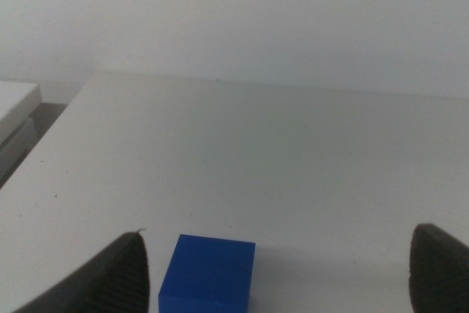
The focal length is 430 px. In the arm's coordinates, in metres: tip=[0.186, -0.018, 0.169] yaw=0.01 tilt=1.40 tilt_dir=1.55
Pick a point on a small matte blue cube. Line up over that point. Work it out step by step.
Small matte blue cube: at (204, 293)
Spot straight below the gripper: below the image
Error right in the image ≈ -0.025 m
Error up in the image ≈ 0.082 m
Image right, in the arm's axes = (cos(yaw), sin(yaw)) = (cos(0.01), sin(0.01)) = (1.000, 0.010)
Image up, in the arm's axes = (-sin(yaw), cos(yaw)) = (-0.010, 1.000)
Move = error right × image right + error up × image up = -0.025 × (1.000, 0.010) + 0.082 × (-0.010, 1.000) = (-0.026, 0.082) m
Target = tip + move = (0.186, -0.018) + (-0.026, 0.082) = (0.160, 0.064) m
Length of the move = √((-0.026)² + 0.082²) = 0.086 m
Lined up already (within 0.02 m)? 0.086 ≥ 0.02, so no
